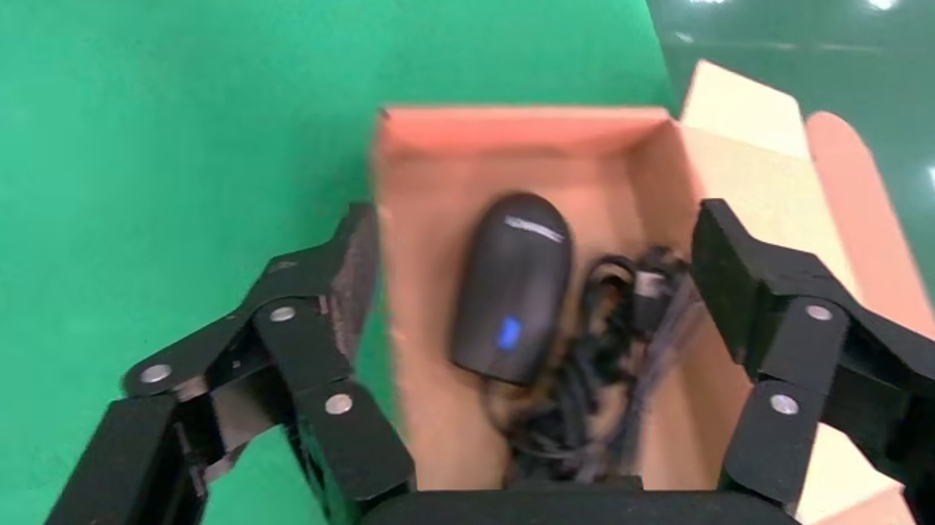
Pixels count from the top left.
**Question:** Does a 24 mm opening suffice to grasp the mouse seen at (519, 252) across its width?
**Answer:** no

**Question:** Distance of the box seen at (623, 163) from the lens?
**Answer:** Close to 380 mm.

